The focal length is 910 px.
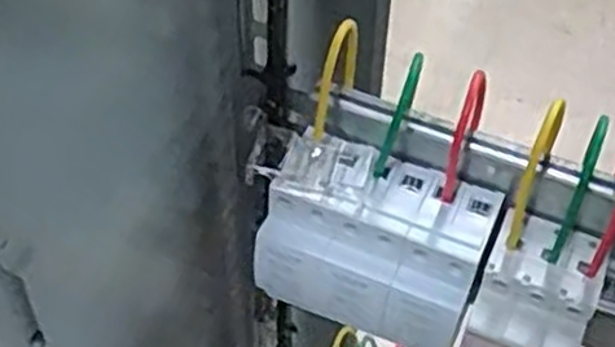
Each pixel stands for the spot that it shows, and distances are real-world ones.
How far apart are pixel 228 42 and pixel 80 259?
14.3cm

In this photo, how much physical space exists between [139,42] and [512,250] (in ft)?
0.675

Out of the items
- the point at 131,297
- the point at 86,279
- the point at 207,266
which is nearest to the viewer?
the point at 86,279

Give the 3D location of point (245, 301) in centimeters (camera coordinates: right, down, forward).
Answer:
(-4.7, 9.6, 68.6)

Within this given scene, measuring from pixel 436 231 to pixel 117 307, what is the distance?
0.560 feet

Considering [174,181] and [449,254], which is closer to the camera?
[449,254]

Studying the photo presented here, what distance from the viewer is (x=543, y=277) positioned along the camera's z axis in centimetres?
43.3

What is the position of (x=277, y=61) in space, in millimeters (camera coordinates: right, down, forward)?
(-15, -57, 459)

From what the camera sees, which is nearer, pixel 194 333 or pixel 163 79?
pixel 163 79

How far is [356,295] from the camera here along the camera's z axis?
0.455 meters

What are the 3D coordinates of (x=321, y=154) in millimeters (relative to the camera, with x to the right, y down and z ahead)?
(7, -9, 457)

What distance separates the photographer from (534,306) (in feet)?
1.408

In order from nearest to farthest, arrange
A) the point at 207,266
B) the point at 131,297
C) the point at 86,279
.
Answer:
the point at 86,279 < the point at 131,297 < the point at 207,266

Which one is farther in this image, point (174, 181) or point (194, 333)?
point (194, 333)

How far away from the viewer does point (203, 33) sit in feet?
1.539

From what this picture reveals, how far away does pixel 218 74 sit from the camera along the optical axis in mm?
491

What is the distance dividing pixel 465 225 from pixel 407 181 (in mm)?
41

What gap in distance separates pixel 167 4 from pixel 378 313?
18.4cm

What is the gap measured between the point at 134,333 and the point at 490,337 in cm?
19.8

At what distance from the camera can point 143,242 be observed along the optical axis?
48.7 cm

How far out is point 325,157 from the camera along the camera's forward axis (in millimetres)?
459

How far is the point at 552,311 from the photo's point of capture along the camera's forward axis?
0.428 m

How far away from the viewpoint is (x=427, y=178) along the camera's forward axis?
465mm
